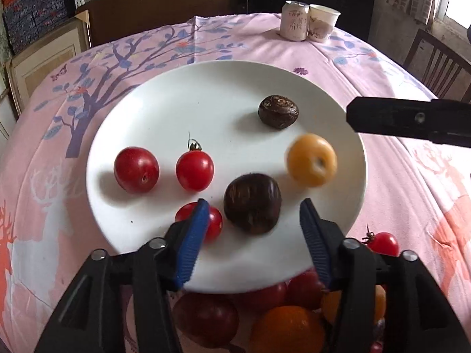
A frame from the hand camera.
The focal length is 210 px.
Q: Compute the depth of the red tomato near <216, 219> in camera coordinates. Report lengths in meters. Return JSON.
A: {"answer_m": 0.133}
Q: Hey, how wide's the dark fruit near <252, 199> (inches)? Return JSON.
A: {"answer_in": 1.6}
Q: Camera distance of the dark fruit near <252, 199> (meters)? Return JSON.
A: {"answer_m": 0.142}
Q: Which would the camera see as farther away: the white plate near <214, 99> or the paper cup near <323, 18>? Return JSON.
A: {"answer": "paper cup"}
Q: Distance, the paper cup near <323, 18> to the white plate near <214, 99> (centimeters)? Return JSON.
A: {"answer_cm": 33.8}
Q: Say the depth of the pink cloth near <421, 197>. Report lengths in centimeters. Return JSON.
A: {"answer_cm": 17.4}
